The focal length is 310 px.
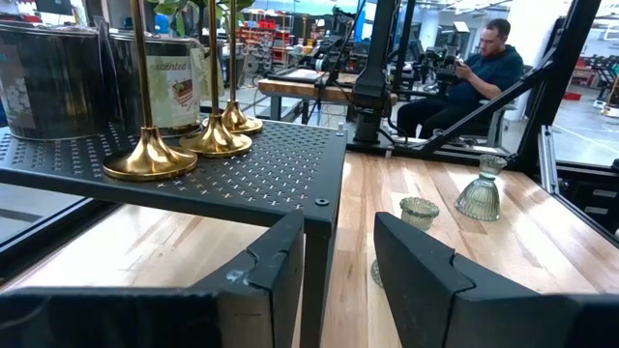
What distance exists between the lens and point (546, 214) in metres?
0.608

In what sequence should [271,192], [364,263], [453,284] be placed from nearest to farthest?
[453,284]
[271,192]
[364,263]

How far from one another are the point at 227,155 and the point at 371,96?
500 millimetres

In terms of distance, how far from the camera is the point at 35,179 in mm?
238

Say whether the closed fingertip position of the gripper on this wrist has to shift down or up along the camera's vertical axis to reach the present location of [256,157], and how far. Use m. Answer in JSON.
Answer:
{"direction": "up", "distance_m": 0.039}

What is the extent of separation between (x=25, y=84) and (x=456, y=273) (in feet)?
1.166

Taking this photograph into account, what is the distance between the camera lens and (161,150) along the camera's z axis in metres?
0.258

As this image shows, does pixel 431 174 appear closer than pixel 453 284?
No

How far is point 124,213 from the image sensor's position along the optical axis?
1.612 feet

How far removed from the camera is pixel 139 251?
413 millimetres

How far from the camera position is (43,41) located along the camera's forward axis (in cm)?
25.8

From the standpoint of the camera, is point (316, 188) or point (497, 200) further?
point (497, 200)

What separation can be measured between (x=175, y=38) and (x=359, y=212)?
383 millimetres

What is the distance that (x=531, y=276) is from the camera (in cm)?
42.8

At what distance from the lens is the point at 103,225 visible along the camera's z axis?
17.85 inches

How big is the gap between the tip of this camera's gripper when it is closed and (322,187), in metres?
0.149

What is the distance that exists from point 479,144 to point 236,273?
3.145 feet

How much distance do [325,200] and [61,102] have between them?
25.9 centimetres

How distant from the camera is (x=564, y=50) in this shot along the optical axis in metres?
0.699

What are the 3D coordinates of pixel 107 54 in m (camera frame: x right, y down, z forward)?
(-0.199, -0.120, 0.302)

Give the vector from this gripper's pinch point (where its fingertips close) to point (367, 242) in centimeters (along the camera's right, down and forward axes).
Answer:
(7.3, 7.8, 36.3)

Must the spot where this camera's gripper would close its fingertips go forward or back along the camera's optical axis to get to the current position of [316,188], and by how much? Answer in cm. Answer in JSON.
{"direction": "forward", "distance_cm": 14.4}

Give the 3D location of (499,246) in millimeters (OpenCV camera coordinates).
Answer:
(298, 108, 493)

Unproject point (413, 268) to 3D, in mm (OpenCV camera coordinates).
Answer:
(24, 22, 75)

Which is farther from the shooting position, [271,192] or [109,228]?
[109,228]

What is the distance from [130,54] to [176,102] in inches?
2.27

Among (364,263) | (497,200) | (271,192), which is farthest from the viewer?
(497,200)
